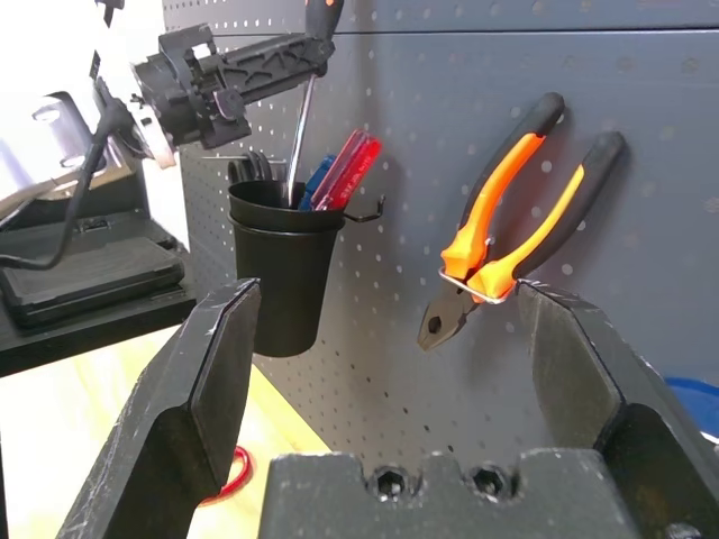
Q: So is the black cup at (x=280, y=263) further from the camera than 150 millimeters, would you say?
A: Yes.
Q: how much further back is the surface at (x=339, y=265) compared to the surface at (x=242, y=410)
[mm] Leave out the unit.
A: 300
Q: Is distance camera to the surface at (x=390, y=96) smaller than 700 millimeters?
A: Yes.
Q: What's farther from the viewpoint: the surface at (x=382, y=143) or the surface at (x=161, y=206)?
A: surface at (x=161, y=206)
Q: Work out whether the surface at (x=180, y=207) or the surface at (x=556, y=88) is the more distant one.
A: surface at (x=180, y=207)
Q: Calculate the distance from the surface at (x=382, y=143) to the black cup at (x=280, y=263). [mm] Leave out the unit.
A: 116
